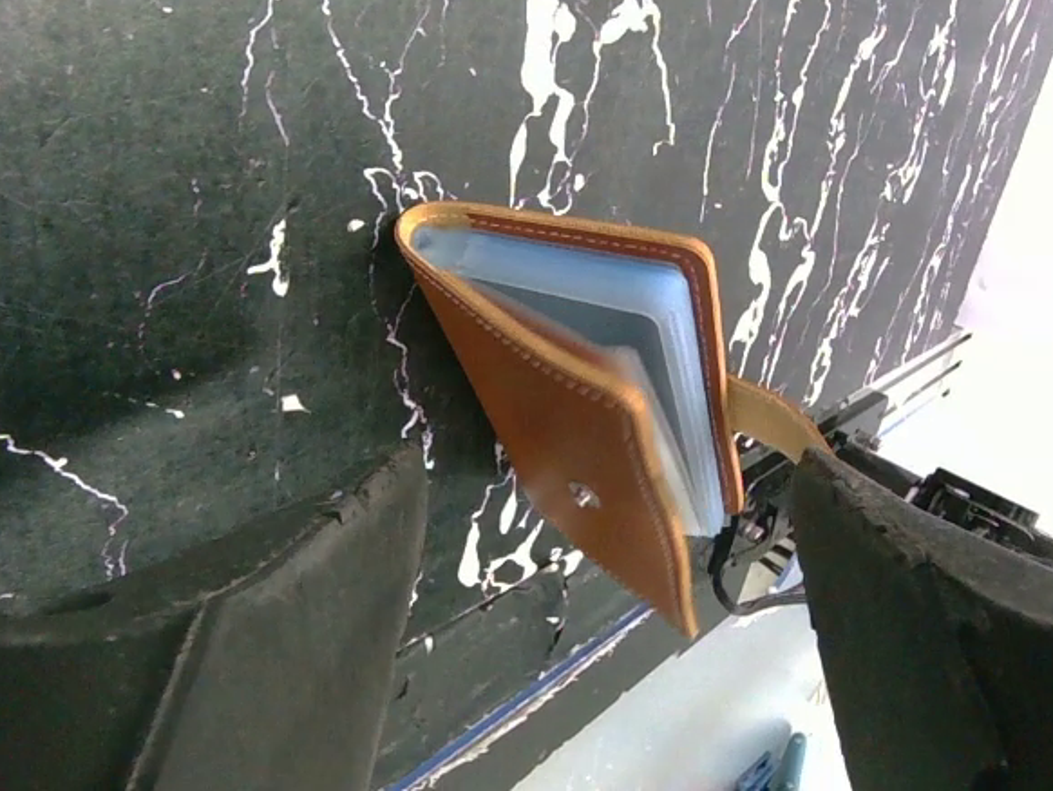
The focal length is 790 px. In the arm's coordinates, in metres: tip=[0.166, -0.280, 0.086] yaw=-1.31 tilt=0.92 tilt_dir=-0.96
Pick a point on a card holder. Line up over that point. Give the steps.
Card holder: pixel (570, 406)
Where the gripper would land: (374, 329)
Offset right in the image ≈ 0.008 m
Offset up in the image ≈ -0.001 m
Image right, in the arm's axes = (cos(yaw), sin(yaw)) = (cos(-1.31), sin(-1.31)) = (0.258, -0.966)
Image up, in the arm's axes = (-sin(yaw), cos(yaw)) = (0.966, 0.258)
Move = offset right × image right + offset up × image up = 0.008 × (0.258, -0.966) + (-0.001) × (0.966, 0.258) = (0.001, -0.008) m
Target = tip + move = (0.166, -0.280) + (0.001, -0.008) = (0.167, -0.288) m
Length of the move = √(0.001² + (-0.008)²) = 0.008 m
Lined up before moving (within 0.02 m)? 0.008 < 0.02, so yes
